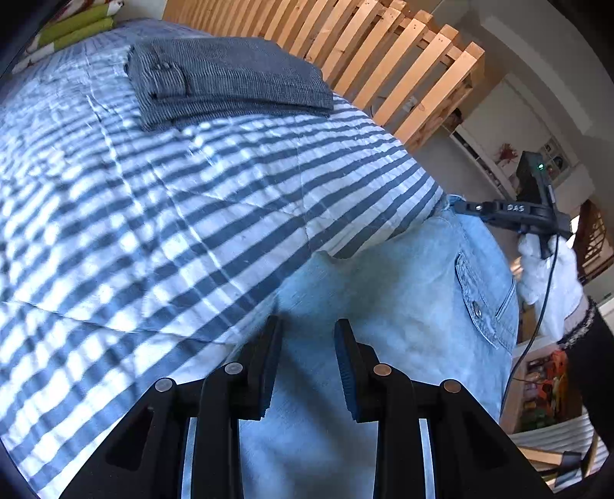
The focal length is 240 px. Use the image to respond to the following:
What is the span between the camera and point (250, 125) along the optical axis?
23.7 cm

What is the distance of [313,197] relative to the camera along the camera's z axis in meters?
0.222

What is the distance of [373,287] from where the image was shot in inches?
6.45

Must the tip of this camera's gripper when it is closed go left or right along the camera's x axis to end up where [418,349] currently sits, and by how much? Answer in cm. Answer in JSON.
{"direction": "right", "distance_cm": 8.6}

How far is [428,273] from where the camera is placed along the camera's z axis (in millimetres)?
188

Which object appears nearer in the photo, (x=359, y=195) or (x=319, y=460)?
(x=319, y=460)

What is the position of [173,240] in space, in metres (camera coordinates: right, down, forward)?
(-0.092, -0.014, 0.144)

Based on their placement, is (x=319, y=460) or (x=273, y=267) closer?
(x=319, y=460)

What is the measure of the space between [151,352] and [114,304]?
3.7cm

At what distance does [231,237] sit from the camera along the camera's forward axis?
167 millimetres

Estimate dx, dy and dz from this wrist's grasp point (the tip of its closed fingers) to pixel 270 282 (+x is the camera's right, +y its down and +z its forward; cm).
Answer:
(-2.6, -1.9, 3.4)

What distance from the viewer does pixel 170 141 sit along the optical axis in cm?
17.9

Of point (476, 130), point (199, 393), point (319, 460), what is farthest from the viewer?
point (476, 130)

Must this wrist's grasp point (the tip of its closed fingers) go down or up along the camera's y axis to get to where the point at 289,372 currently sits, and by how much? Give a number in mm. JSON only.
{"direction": "down", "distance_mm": 30}

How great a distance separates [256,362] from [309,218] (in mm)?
146

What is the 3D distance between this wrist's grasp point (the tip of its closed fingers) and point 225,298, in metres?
0.056

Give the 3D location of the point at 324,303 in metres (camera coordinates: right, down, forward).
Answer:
(0.011, 0.028, 0.149)

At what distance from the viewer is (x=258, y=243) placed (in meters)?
0.175

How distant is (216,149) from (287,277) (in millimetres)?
142

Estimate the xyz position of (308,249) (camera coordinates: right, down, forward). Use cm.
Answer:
(0.1, -0.9, 19.2)

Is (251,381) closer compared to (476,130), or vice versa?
(251,381)

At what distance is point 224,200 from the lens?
17.7 cm

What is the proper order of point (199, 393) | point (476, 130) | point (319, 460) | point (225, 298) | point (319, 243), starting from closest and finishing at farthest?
point (199, 393), point (319, 460), point (225, 298), point (319, 243), point (476, 130)

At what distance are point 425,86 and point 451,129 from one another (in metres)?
4.779

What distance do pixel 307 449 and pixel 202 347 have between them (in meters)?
0.087

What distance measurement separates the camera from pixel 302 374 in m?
0.125

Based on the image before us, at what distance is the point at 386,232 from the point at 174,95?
277 mm
